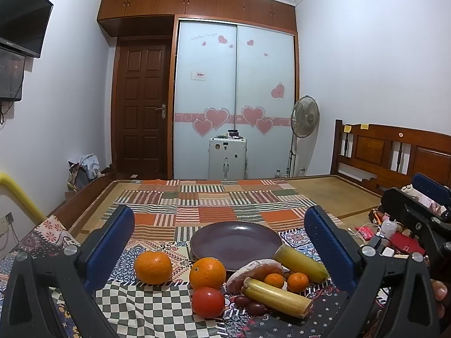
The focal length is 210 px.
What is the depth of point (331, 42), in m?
1.671
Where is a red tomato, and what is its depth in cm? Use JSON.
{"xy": [208, 301], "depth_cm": 22.1}
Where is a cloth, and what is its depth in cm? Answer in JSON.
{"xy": [159, 309], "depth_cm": 22.8}
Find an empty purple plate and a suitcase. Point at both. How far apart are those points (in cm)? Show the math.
Empty purple plate: pixel (235, 241), depth ~ 43.9 cm
Suitcase: pixel (227, 157), depth ~ 199.4 cm
Gap across the image ~ 13.9 cm
Depth gap = 199.4 - 43.9 = 155.5 cm
Total distance = sqrt(gap across the image**2 + depth gap**2) = sqrt(13.9**2 + 155.5**2) = 156.1 cm
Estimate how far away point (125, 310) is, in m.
0.206
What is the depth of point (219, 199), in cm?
118.8
